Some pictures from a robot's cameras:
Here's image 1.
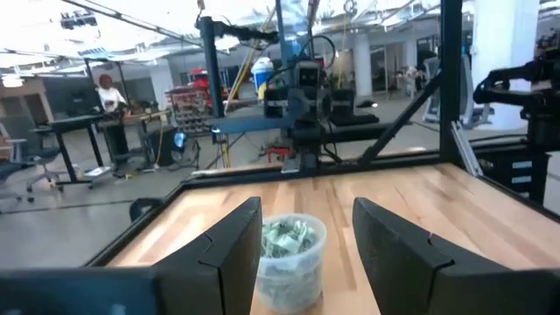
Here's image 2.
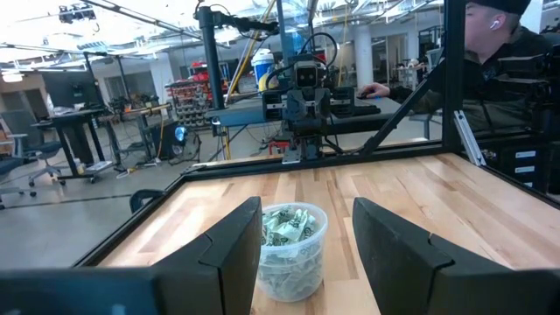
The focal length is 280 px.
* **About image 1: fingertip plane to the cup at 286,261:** 4.8 in
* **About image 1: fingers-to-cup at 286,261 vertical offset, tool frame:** 5.0 in down
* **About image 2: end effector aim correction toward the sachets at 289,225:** 0.2 in to the left and 4.1 in down
